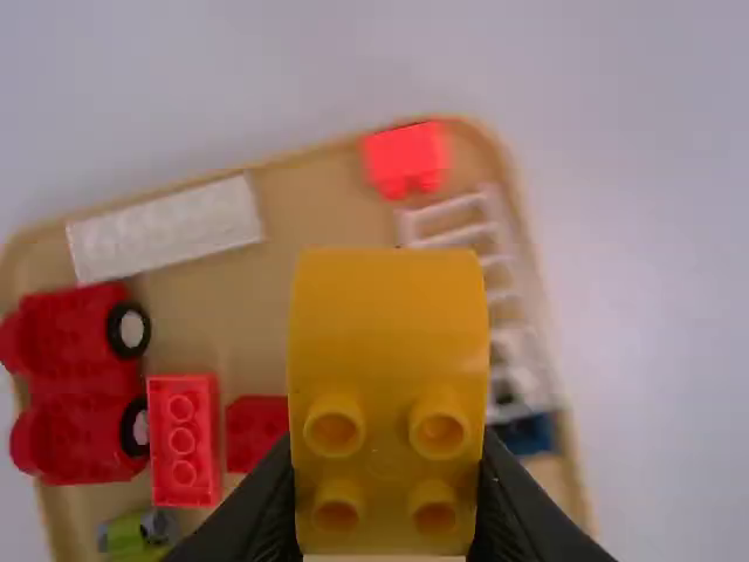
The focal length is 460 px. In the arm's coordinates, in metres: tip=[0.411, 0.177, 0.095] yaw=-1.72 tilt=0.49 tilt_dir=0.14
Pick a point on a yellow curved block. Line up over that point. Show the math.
Yellow curved block: at (389, 365)
Spot straight below the gripper: (386, 451)
Gap right in the picture ≈ 0.003 m
Gap up in the picture ≈ 0.021 m
Picture right, in the arm's axes = (cos(yaw), sin(yaw)) = (cos(-1.72), sin(-1.72)) = (-0.149, -0.989)
Picture up, in the arm's axes = (-sin(yaw), cos(yaw)) = (0.989, -0.149)
Move = gap right × picture right + gap up × picture up = 0.003 × (-0.149, -0.989) + 0.021 × (0.989, -0.149) = (0.020, -0.006) m
Goal = tip + move = (0.411, 0.177) + (0.020, -0.006) = (0.431, 0.171) m
Distance to move = √(0.020² + (-0.006)²) = 0.021 m
Lined up before moving (within 0.02 m)? 0.021 ≥ 0.02, so no
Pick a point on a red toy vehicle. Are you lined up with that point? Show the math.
Red toy vehicle: at (76, 342)
Spot straight below the gripper: (386, 451)
Gap right in the picture ≈ -0.157 m
Gap up in the picture ≈ 0.011 m
Picture right, in the arm's axes = (cos(yaw), sin(yaw)) = (cos(-1.72), sin(-1.72)) = (-0.149, -0.989)
Picture up, in the arm's axes = (-sin(yaw), cos(yaw)) = (0.989, -0.149)
Move = gap right × picture right + gap up × picture up = -0.157 × (-0.149, -0.989) + 0.011 × (0.989, -0.149) = (0.034, 0.154) m
Goal = tip + move = (0.411, 0.177) + (0.034, 0.154) = (0.445, 0.331) m
Distance to move = √(0.034² + 0.154²) = 0.158 m
Lined up (within 0.02 m)? 0.158 ≥ 0.02, so no
